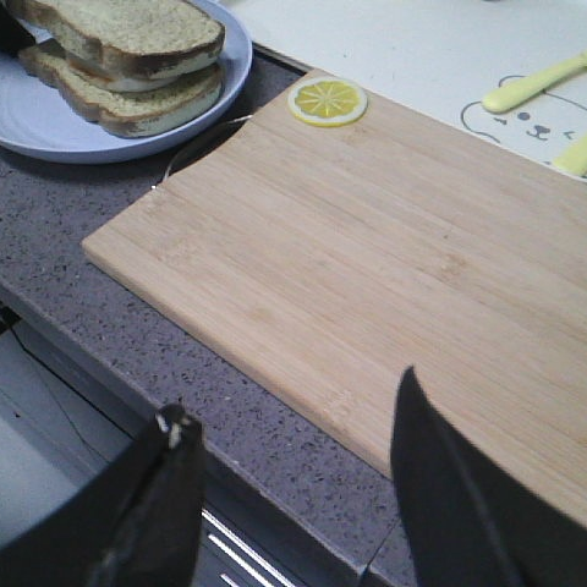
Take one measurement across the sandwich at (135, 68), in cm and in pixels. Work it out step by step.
Physical size ≈ 15.8 cm
Edge pixels: (25, 68), (220, 68)
Size in pixels = 220 - 25 = 195 px
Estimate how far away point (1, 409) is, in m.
1.239
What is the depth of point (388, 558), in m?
0.268
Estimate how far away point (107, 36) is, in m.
0.420
